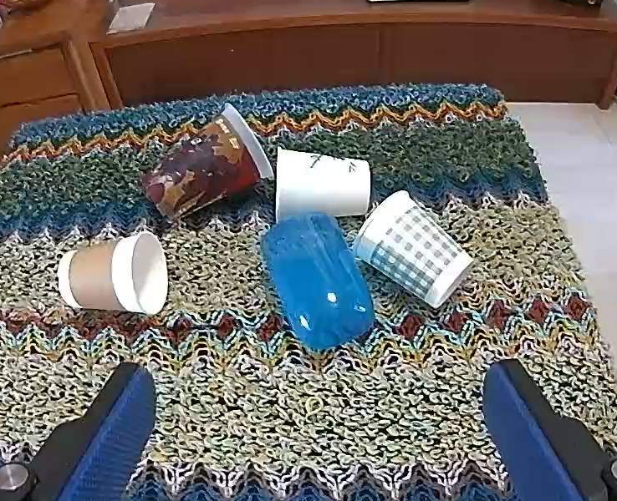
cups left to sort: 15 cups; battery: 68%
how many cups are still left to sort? 15 cups
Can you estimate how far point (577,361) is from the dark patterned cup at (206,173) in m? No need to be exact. Somewhere around 0.38 m.
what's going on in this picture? several paper cups and a shiny blue object are lying on a colourful knitted cover, with gripper fingers at the bottom corners and wooden furniture behind.
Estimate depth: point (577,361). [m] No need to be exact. It's about 0.39 m away.
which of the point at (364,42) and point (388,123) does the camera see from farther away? The point at (364,42), by depth.
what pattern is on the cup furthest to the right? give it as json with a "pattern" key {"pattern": "checked"}
